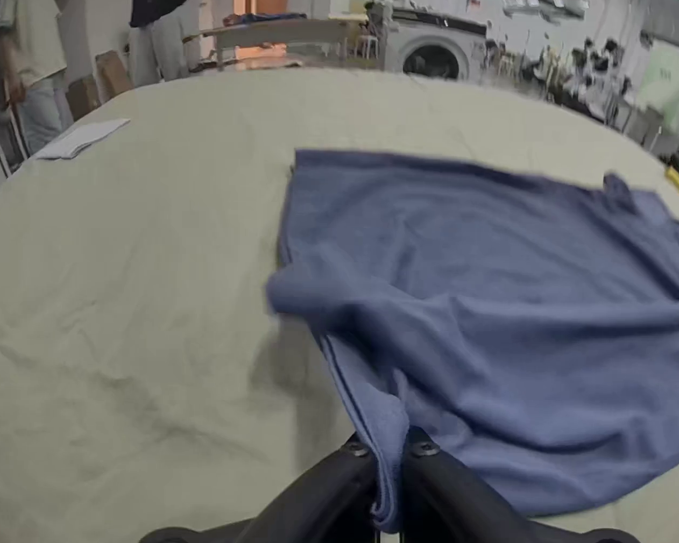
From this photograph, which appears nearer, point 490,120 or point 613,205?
point 613,205

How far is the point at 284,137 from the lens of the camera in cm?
36.9

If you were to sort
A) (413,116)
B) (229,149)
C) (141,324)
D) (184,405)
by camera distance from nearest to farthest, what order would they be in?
(184,405) → (141,324) → (229,149) → (413,116)

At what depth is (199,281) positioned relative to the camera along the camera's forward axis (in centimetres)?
20.0

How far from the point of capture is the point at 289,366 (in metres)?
0.16

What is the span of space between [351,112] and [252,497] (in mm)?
494

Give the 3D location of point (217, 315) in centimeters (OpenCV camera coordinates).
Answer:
(-7.7, 2.6, 18.1)

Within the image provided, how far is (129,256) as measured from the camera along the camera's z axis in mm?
218

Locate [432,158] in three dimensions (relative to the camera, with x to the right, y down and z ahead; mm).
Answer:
(95, -121, 299)

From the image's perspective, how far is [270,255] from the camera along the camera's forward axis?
0.719 feet

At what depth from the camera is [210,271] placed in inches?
8.14

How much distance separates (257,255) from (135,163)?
0.28 m

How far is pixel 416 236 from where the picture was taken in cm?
22.8

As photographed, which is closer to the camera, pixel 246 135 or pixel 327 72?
pixel 246 135

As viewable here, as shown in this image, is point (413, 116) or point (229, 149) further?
point (413, 116)

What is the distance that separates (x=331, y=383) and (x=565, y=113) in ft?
3.65

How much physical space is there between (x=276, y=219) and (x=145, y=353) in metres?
0.14

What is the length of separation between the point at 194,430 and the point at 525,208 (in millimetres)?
325

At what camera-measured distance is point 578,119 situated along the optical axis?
2.385 feet

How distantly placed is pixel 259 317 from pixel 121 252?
14.9cm

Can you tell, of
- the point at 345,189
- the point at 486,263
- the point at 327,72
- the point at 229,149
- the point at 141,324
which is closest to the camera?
the point at 141,324

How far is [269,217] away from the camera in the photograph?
0.25 meters

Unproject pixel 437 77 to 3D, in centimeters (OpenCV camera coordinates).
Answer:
(57.0, -126.9, 164.6)
